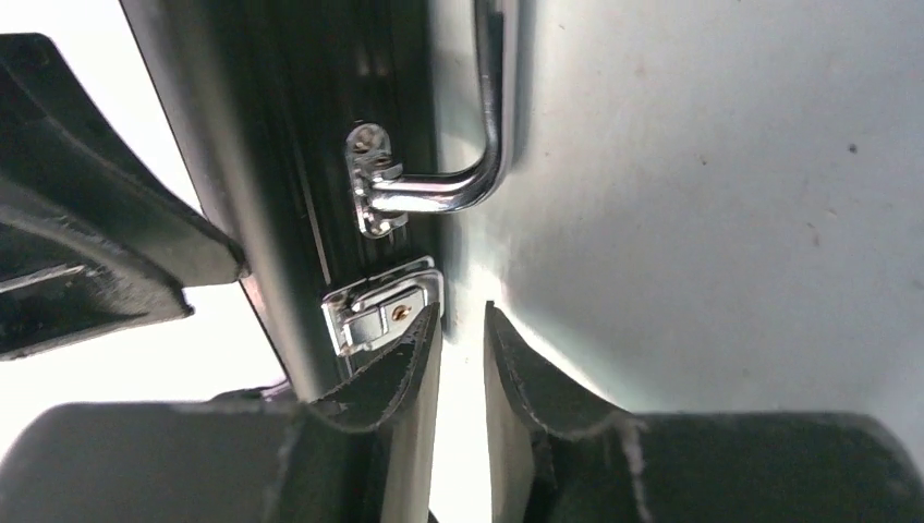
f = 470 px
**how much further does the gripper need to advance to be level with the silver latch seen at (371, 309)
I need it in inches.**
0.2 in

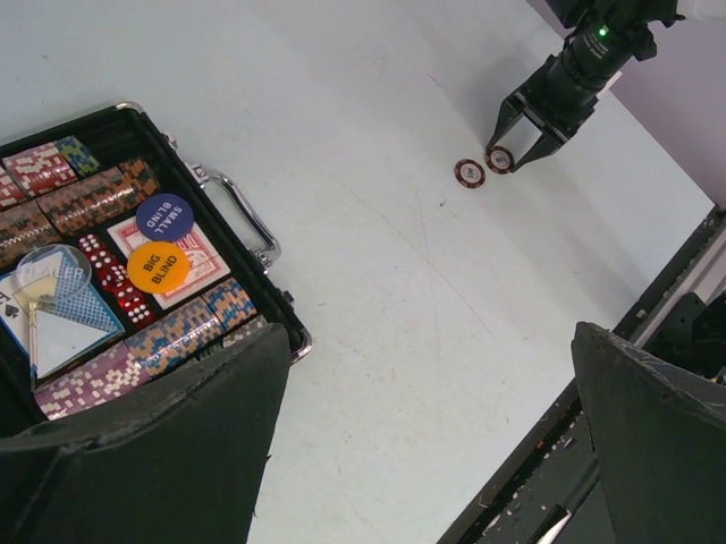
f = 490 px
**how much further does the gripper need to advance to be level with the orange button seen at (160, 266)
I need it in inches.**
7.7 in

